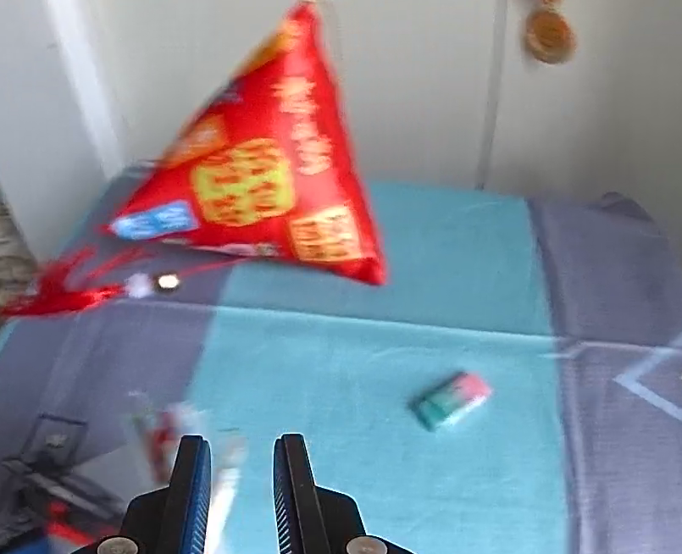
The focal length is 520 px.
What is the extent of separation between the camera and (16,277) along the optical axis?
1031mm

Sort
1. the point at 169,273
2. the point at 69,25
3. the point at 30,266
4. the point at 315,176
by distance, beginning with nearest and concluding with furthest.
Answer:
the point at 315,176
the point at 169,273
the point at 69,25
the point at 30,266

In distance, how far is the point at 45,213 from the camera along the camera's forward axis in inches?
30.72

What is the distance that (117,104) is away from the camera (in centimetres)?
69.1

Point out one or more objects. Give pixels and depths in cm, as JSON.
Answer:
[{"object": "small eraser", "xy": [451, 399], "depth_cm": 32.3}]

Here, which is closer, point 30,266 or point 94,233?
point 94,233

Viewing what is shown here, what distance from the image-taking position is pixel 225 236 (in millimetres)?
367

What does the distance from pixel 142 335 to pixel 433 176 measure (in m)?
0.486

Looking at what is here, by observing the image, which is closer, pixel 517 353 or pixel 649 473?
pixel 649 473

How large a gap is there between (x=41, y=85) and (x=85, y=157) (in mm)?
131

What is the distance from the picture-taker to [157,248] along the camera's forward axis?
43.3cm

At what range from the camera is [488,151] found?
677 mm

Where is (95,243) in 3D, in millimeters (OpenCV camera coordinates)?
(-223, -33, 440)

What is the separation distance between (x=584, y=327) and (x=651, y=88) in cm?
40.5

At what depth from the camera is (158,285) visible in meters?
0.395

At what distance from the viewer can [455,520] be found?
27.4 centimetres

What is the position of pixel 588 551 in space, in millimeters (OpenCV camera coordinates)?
(155, 156, 256)

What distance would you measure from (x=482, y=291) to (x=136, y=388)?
0.268 m
